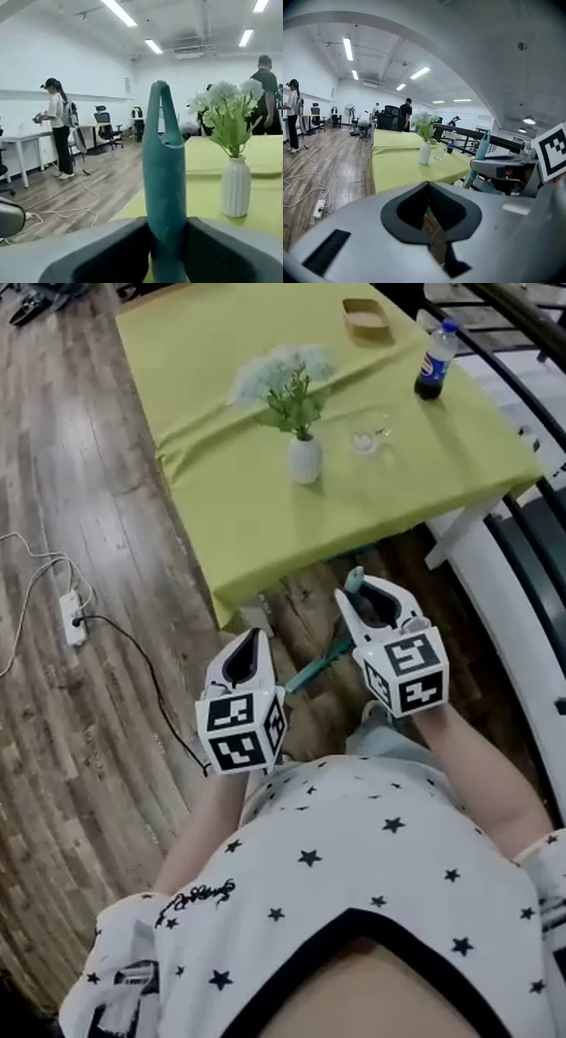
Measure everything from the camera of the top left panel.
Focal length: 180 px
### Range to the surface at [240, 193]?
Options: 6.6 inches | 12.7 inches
12.7 inches

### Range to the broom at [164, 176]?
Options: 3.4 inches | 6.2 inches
3.4 inches

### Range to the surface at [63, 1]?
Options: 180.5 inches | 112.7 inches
112.7 inches

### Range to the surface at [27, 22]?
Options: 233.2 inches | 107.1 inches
107.1 inches

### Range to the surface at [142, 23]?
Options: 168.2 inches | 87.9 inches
168.2 inches

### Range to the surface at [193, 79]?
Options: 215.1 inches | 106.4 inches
215.1 inches

